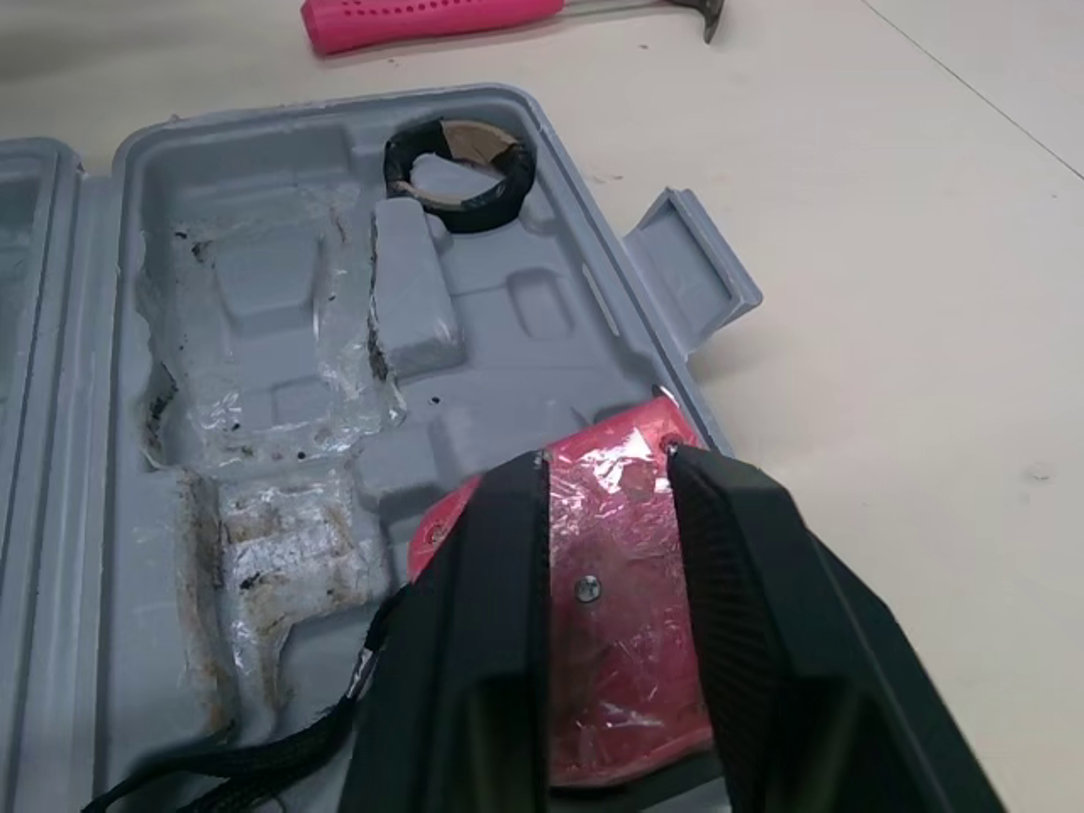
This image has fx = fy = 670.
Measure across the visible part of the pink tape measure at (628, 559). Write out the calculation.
True size ≈ 6.3 cm
Endpoints: (626, 413), (632, 778)
Apparent size = √((632 − 626)² + (778 − 413)²) = 365 px
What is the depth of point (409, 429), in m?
0.154
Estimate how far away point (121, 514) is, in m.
0.131
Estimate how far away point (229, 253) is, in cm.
19.3
